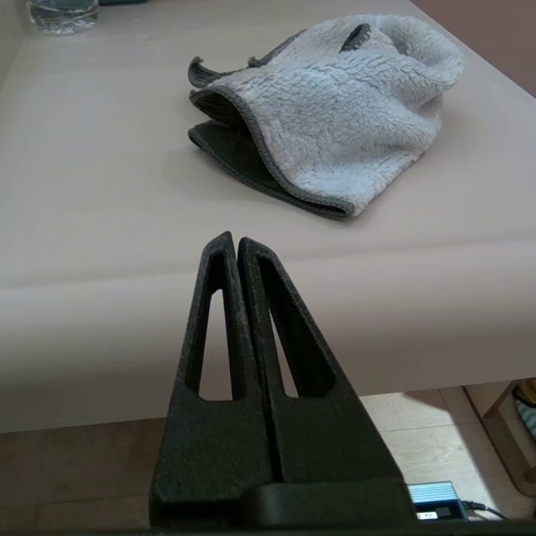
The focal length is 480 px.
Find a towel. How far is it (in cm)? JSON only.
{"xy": [323, 112], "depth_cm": 23.9}
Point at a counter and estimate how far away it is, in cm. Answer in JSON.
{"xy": [62, 187], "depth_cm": 27.2}
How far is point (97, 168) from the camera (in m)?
0.28
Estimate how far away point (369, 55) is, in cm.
24.8
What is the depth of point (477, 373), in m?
0.23
